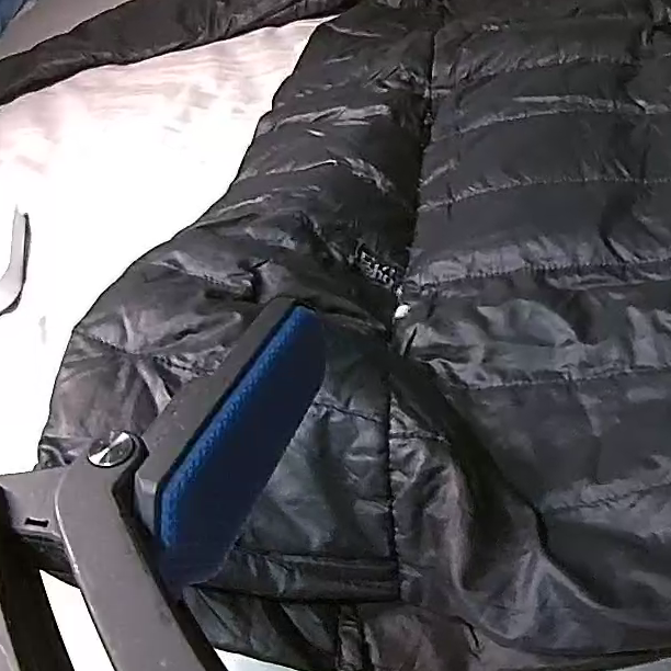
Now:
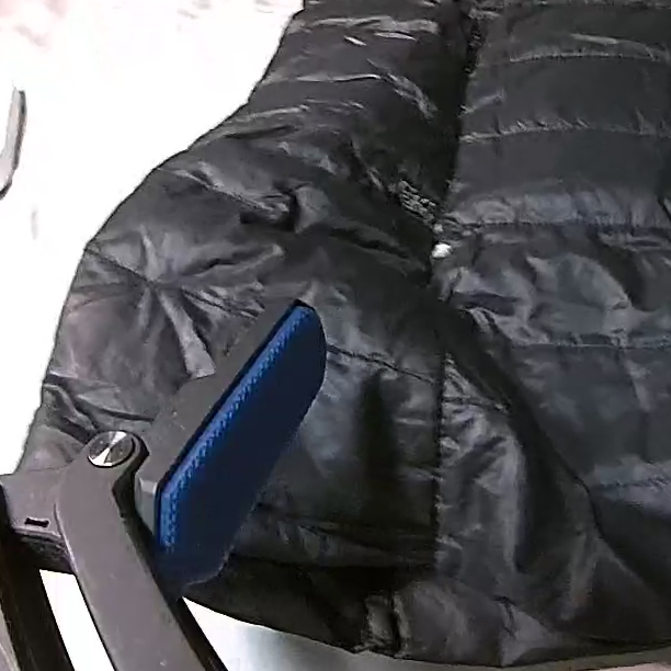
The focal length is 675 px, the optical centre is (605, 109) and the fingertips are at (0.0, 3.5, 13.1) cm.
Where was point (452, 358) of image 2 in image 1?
[396, 398]
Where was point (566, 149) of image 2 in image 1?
[513, 204]
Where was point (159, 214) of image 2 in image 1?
[137, 297]
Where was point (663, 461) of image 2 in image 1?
[612, 481]
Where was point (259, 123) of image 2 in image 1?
[227, 214]
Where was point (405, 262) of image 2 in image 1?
[364, 323]
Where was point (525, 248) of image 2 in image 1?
[477, 299]
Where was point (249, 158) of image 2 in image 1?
[216, 243]
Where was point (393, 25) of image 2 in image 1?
[348, 114]
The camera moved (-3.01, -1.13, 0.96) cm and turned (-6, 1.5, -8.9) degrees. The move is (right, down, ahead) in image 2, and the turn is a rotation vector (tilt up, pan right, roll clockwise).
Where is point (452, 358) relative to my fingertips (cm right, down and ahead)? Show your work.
Same point in image 1: (396, 398)
Lens distortion: too large to triangulate
Estimated depth ≈ 14.9 cm
Right of the camera ≈ -3.6 cm
Down from the camera ≈ 5.9 cm
Offset = (right, down, depth) − fingertips = (-3.6, 5.9, 14.9) − (0.0, 3.5, 13.1) = (-3.6, 2.4, 1.8) cm
Between the fingers? no
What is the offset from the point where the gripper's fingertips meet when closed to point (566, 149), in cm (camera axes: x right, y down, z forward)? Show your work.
Same point in image 1: (513, 204)
Lens distortion: small
With the camera's turn undone = (513, 204) rotated by (6, -1.5, 8.9) degrees = (488, 117)
Parallax in x = 488 − 566 = -78 px
Pixels from centre = 488 − 605 = -117 px
Depth = (focal length × move right − pixels from centre × move ahead) ÷ parallax = (675 × (-3.01) − (-117) × 0.96) ÷ (-78) = (-2031.75 − (-112.32)) ÷ (-78) = -1919.43 ÷ (-78) = 24.6 cm
Right of the camera = (x − centre x) × depth ÷ focal length = (566 − 605) × 24.6 ÷ 675 = -1.4 cm
Down from the camera = (y − centre y) × depth ÷ focal length = (149 − 109) × 24.6 ÷ 675 = 1.5 cm
Offset = (right, down, depth) − fingertips = (-1.4, 1.5, 24.6) − (0.0, 3.5, 13.1) = (-1.4, -2.0, 11.5) cm
Between the fingers? no
